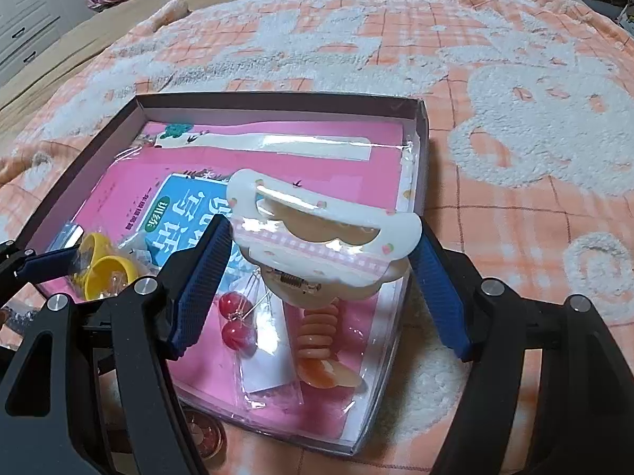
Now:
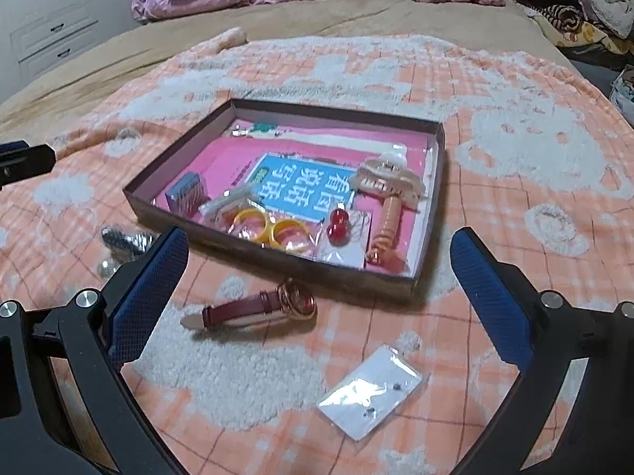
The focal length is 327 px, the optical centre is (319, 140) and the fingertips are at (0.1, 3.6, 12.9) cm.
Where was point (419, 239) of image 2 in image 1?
[388, 328]
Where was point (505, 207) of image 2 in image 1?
[532, 247]
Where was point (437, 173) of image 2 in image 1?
[419, 187]
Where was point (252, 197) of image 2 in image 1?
[144, 251]
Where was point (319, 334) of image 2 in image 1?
[231, 470]
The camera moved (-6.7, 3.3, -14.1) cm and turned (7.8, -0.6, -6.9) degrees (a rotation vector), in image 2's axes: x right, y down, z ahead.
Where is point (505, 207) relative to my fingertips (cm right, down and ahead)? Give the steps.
Same point in image 1: (532, 247)
Lens distortion: too large to triangulate
Depth by eye ≈ 28.9 cm
Right of the camera ≈ 19.0 cm
Down from the camera ≈ 6.9 cm
From the fingertips = (right, down, depth) - fingertips = (19.0, 6.9, 28.9) - (0.1, 3.6, 12.9) = (18.9, 3.3, 16.0) cm
Between the fingers? no
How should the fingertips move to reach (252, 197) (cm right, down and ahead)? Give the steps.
Same point in image 1: (144, 251)
Lens distortion: too large to triangulate
Depth by eye ≈ 31.9 cm
Right of the camera ≈ -6.6 cm
Down from the camera ≈ 5.7 cm
From the fingertips = (right, down, depth) - fingertips = (-6.6, 5.7, 31.9) - (0.1, 3.6, 12.9) = (-6.7, 2.1, 19.0) cm
Between the fingers? no
